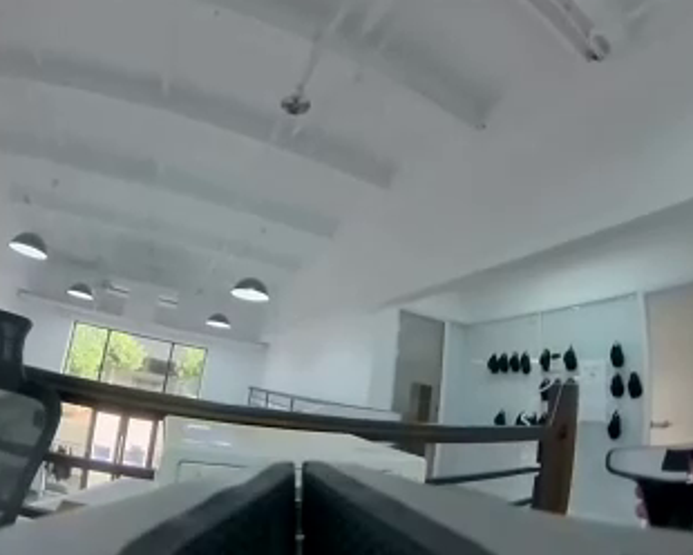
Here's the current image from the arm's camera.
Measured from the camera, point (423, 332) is 4.53 m away.
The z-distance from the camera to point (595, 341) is 3.41 m.
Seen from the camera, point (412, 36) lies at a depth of 2.38 m.
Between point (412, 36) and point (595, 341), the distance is 3.57 m.
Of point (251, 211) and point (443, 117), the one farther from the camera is point (251, 211).
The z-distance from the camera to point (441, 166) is 3.37 m.
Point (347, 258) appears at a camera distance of 4.47 m.
